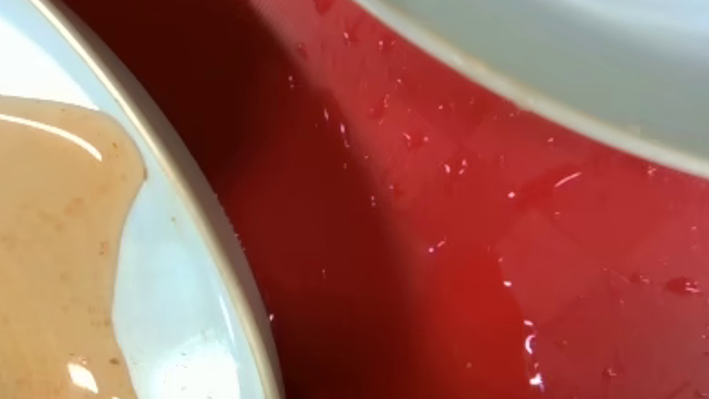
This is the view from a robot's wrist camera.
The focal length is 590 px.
### Give the depth of the spot at pixel (x=102, y=378) relative to the camera. Answer in mm. Reply in plain English.
Its depth is about 93mm.

### Quick one: depth of the spot at pixel (x=323, y=225) in mm? Reply in plain English.
It's roughly 89mm from the lens.

### Give the depth of the spot at pixel (x=258, y=178) relative to the camera. Answer in mm. Reply in plain English.
Maybe 89mm.

### Depth estimate for the spot at pixel (x=552, y=214), please. Answer in mm. Reply in plain English.
About 82mm from the camera.

### Could you estimate how far the spot at pixel (x=673, y=352) is from the camera in mm? Reply in plain English.
It's about 83mm away.

